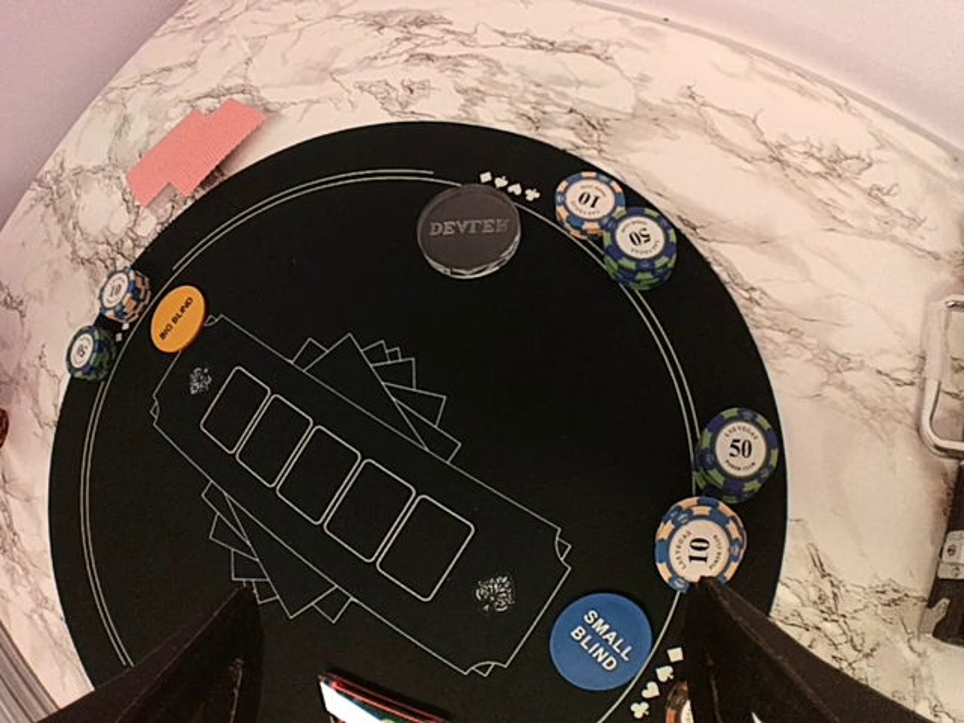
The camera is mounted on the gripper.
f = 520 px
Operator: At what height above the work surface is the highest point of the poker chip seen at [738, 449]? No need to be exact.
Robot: Its top is 0.02 metres up.
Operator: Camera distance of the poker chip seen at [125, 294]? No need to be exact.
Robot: 0.31 metres or so.
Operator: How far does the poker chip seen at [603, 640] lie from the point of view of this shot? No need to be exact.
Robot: Around 0.21 metres.
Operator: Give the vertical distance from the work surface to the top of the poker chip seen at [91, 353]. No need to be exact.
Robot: It reaches 0.02 metres.
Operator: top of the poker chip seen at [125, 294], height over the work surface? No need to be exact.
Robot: It reaches 0.02 metres.
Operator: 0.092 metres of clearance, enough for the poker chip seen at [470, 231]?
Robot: Yes.
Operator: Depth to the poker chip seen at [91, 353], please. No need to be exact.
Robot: Its depth is about 0.30 metres.
